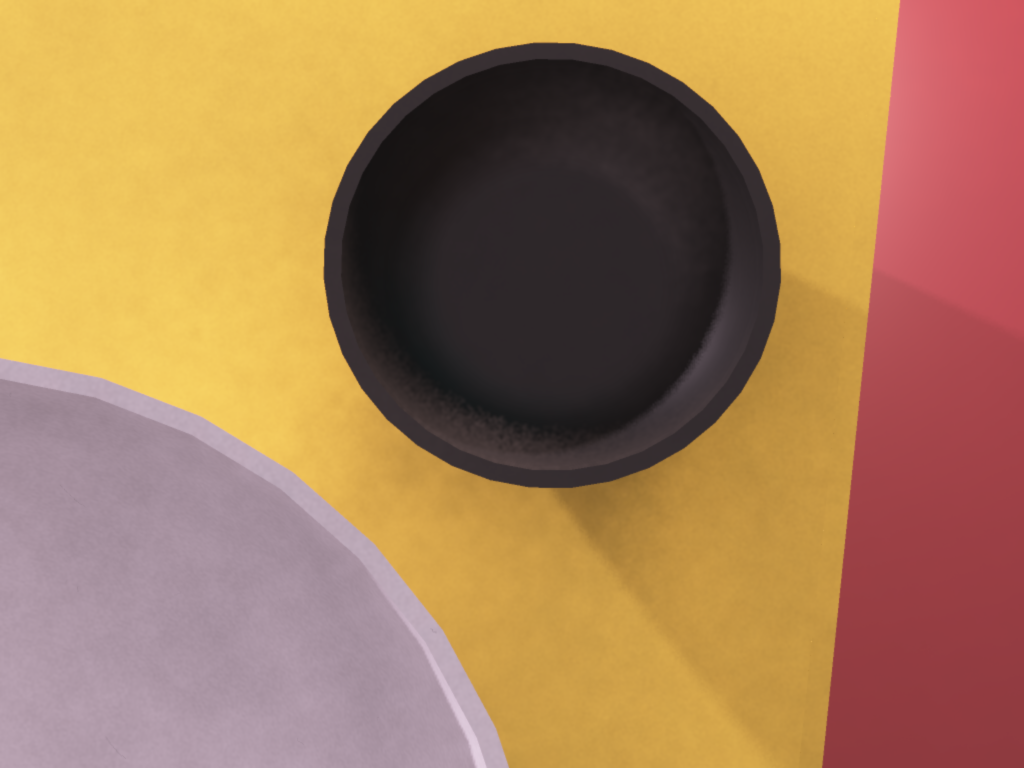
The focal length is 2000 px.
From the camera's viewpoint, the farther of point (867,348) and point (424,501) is point (867,348).
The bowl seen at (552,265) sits 0.358 m from the camera.
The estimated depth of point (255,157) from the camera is 0.366 m.
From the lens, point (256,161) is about 0.365 m away.
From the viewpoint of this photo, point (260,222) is 0.363 m away.
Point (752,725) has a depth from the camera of 0.348 m.
